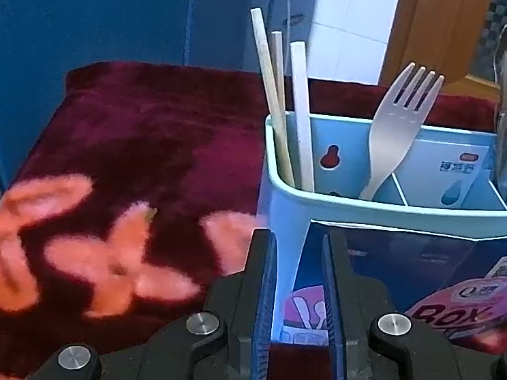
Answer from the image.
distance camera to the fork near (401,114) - 0.21 m
